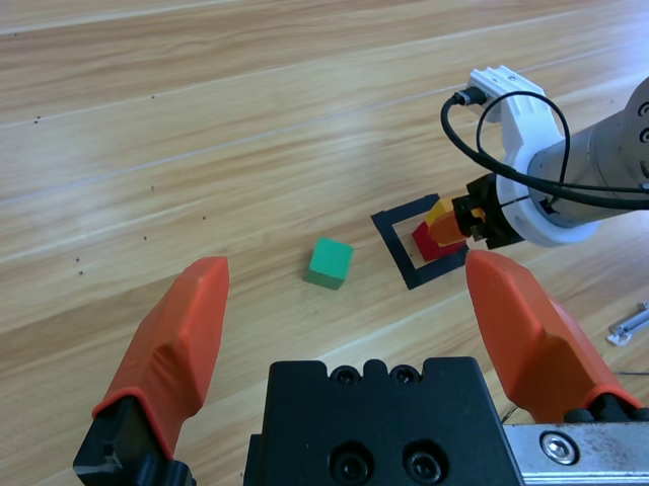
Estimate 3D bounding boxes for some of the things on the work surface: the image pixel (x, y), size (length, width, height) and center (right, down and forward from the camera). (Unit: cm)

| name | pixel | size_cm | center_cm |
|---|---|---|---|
| green cube | [331, 261] | [4.4, 4.0, 4.0] | [0.4, 2.5, 44.2] |

